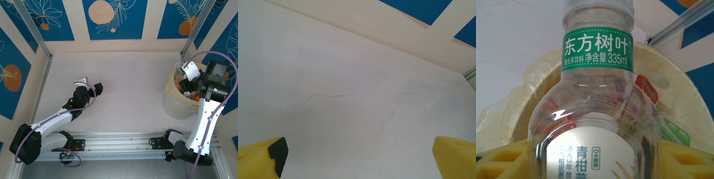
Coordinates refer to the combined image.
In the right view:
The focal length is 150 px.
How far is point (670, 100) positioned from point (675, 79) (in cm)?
4.1

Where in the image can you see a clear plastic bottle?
(596,93)

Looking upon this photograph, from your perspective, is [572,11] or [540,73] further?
[540,73]

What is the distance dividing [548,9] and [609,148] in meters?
0.533

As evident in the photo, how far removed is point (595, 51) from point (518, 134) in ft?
0.300

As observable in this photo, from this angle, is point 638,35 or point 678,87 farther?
point 638,35

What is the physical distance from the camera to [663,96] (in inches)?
9.93

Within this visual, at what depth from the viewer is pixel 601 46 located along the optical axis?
0.084 meters

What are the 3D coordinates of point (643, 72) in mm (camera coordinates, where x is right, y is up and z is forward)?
(81, 28, 239)

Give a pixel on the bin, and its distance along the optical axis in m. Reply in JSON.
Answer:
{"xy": [684, 93], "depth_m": 0.222}

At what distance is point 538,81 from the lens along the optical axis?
12.8cm

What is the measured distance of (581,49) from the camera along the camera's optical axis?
86mm

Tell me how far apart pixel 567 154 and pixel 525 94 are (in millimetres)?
86

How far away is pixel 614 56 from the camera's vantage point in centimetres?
8.5

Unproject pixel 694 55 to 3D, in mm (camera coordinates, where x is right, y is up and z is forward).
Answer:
(293, 98, 422)

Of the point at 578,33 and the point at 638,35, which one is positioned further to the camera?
the point at 638,35

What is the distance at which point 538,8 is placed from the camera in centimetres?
46.6

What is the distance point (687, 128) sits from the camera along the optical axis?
23.2 centimetres

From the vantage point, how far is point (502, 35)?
406mm
